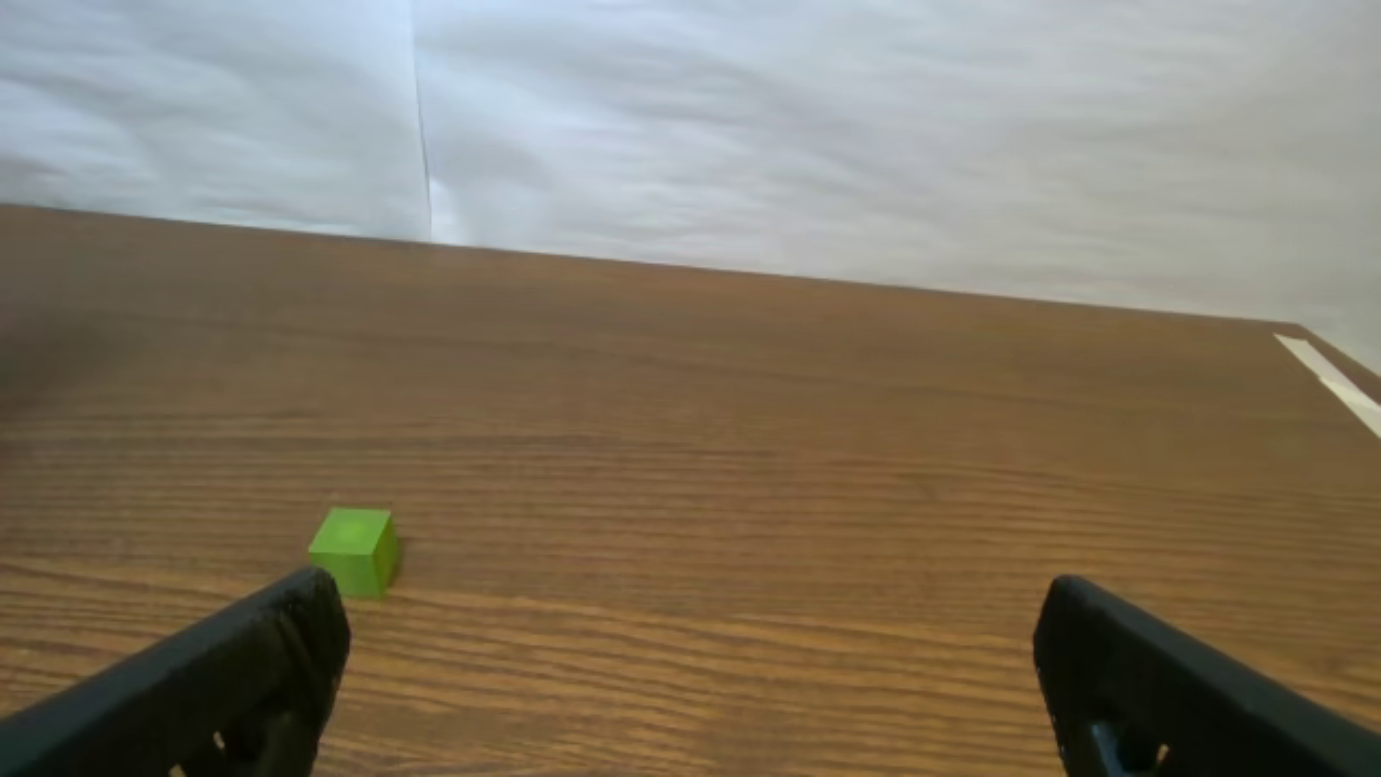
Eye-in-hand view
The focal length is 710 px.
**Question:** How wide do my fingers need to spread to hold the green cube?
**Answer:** That'd be about 0.036 m.

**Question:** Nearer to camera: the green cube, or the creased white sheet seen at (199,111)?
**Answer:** Closer: the green cube

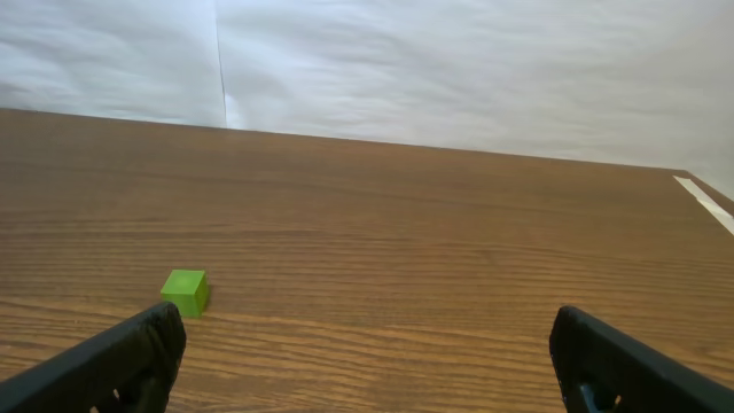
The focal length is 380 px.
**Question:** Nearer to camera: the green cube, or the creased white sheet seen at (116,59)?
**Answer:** Closer: the green cube

